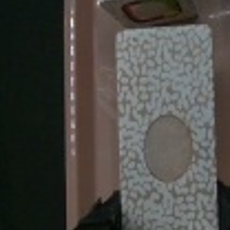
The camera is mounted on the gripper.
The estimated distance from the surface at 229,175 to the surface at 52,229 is 4 inches.
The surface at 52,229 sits 8 inches from the camera.
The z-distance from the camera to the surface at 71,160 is 7 inches.
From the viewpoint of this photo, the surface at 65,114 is 8 inches away.
